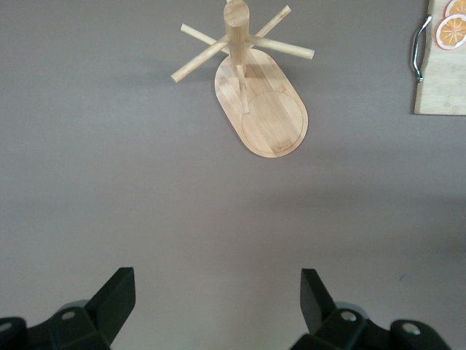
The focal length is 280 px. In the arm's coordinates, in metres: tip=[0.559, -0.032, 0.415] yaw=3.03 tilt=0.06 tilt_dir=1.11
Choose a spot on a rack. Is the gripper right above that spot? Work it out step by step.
Rack: at (269, 109)
Going straight down, the gripper lands at: (234, 178)
Error right in the image ≈ 0.069 m
Error up in the image ≈ 0.138 m
Image right, in the arm's axes = (cos(yaw), sin(yaw)) = (cos(3.03), sin(3.03)) = (-0.994, 0.111)
Image up, in the arm's axes = (-sin(yaw), cos(yaw)) = (-0.111, -0.994)
Move = error right × image right + error up × image up = 0.069 × (-0.994, 0.111) + 0.138 × (-0.111, -0.994) = (-0.084, -0.130) m
Goal = tip + move = (0.559, -0.032) + (-0.084, -0.130) = (0.475, -0.162) m
Length of the move = √((-0.084)² + (-0.130)²) = 0.155 m
Lined up (within 0.02 m)? 0.155 ≥ 0.02, so no
